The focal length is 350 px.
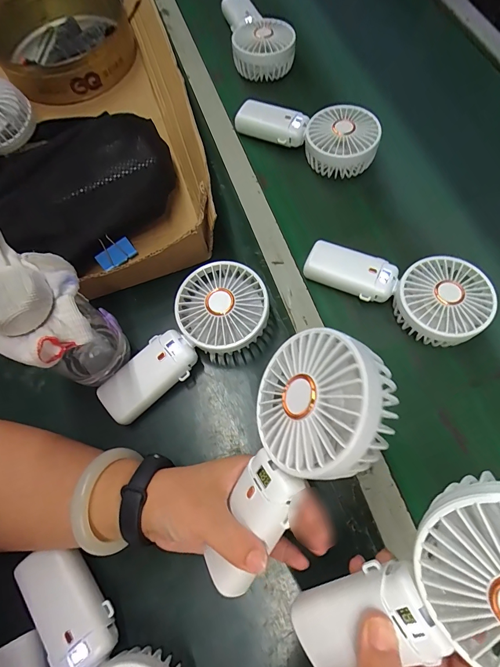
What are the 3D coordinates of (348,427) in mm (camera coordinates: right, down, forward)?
(51, 49, 179)

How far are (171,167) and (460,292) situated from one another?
1.090ft

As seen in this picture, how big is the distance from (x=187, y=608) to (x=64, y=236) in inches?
14.15

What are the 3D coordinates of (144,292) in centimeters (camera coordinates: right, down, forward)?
(-11.7, -4.6, 38.4)

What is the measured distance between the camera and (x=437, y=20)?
0.575 meters

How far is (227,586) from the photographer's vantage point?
0.752 feet

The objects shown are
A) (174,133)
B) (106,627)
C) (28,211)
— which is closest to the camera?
(106,627)

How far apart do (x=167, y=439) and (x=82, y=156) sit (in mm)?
308

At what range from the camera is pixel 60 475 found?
260 mm

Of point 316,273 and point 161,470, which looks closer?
point 161,470

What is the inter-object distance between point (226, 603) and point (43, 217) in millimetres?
394

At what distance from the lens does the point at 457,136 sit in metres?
0.471

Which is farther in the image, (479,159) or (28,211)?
(479,159)

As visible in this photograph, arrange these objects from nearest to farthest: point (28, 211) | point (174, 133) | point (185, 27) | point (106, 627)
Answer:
1. point (106, 627)
2. point (28, 211)
3. point (174, 133)
4. point (185, 27)

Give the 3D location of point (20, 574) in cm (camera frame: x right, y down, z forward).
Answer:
(-18.1, 18.9, 27.2)

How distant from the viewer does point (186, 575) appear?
29.1 centimetres

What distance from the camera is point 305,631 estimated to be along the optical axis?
214 mm

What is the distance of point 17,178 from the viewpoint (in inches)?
14.19

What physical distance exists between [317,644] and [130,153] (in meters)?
0.451

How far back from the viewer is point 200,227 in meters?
0.339

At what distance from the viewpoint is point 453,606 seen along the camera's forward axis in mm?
159

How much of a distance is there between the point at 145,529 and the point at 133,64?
612 millimetres

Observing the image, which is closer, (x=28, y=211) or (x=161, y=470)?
(x=161, y=470)
